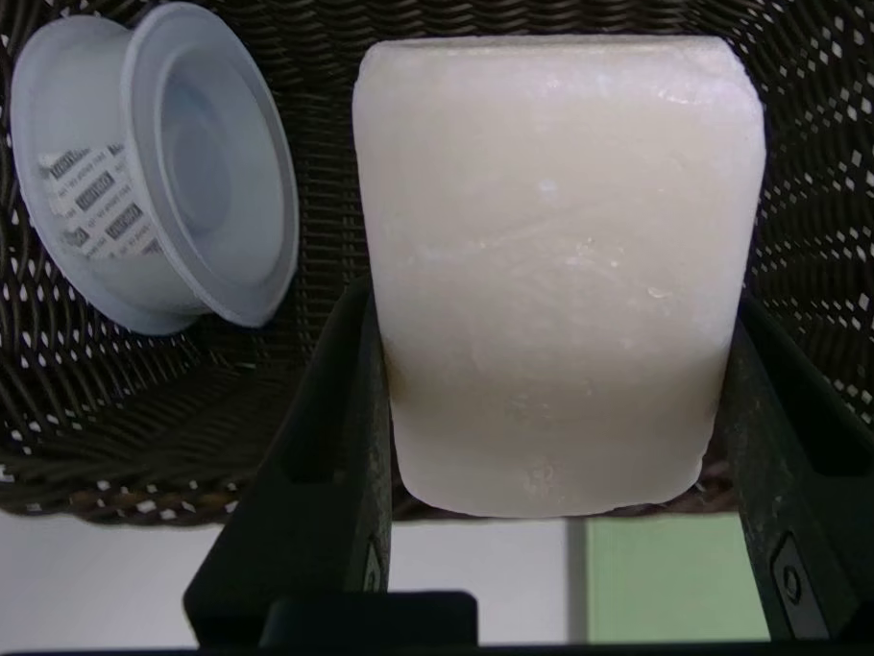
Can the hand, opened 1 inch, get around the pale white soap-like block?
no
From this vantage point, how far off is the white plastic cup? Roughly is fine.
7 inches
Measure the straight-line distance from the pale white soap-like block at pixel (556, 254) to the white plastic cup at pixel (148, 172). Roughly is fine.
5 inches
